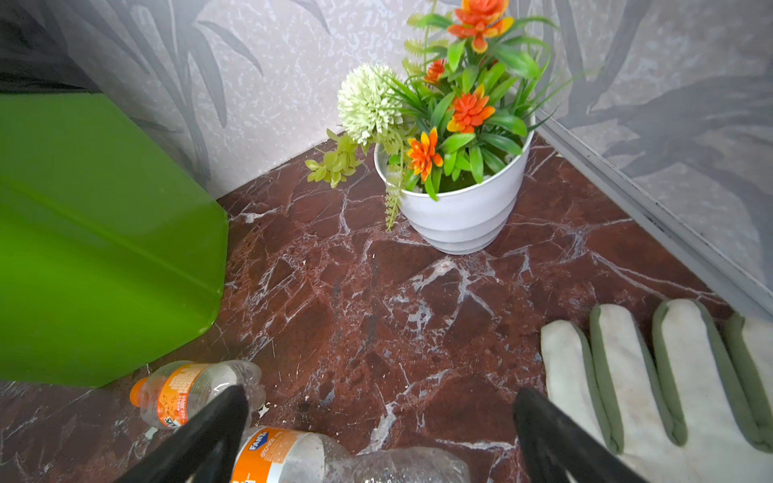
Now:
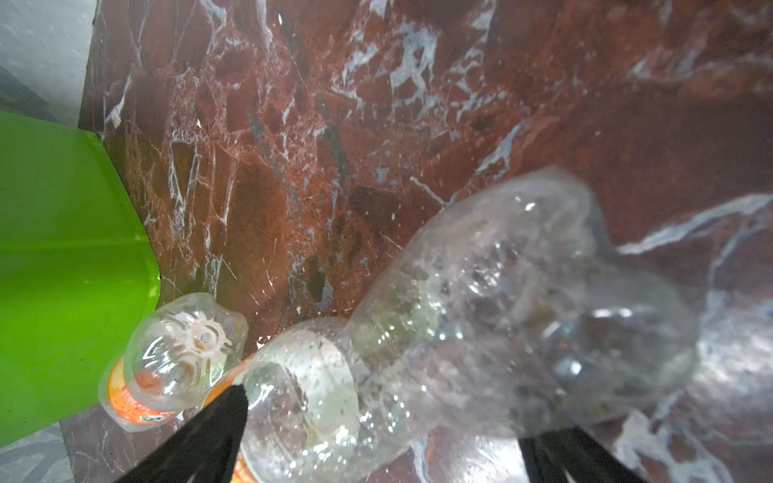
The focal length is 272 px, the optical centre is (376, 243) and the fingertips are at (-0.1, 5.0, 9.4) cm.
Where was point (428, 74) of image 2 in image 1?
[423, 326]
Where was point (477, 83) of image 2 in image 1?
[439, 343]
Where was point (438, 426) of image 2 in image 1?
out of view
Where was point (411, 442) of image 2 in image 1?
out of view
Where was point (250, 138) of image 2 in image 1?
[330, 291]
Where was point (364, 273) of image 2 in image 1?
[356, 397]
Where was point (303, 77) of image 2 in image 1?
[372, 286]
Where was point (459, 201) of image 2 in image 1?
[414, 387]
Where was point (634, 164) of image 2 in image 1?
[479, 410]
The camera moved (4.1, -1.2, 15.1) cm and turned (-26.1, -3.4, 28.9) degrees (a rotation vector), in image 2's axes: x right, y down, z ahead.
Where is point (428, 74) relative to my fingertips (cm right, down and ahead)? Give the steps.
In image 1: (423, 326)
Lens distortion: small, but non-square pixels can throw off triangulation
Depth ≈ 11.5 cm
Right of the camera ≈ 2.2 cm
Down from the camera ≈ -6.7 cm
From the fingertips = (right, down, depth) − fingertips = (2.2, -6.7, 11.5) − (-0.1, 5.0, 9.4) = (2.3, -11.7, 2.1) cm
Between the fingers? no
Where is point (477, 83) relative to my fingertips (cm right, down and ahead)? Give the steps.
In image 1: (439, 343)
Lens distortion: small, but non-square pixels can throw off triangulation
Depth ≈ 10.6 cm
Right of the camera ≈ 4.0 cm
Down from the camera ≈ -5.8 cm
From the fingertips = (right, down, depth) − fingertips = (4.0, -5.8, 10.6) − (-0.1, 5.0, 9.4) = (4.1, -10.8, 1.2) cm
Between the fingers? no
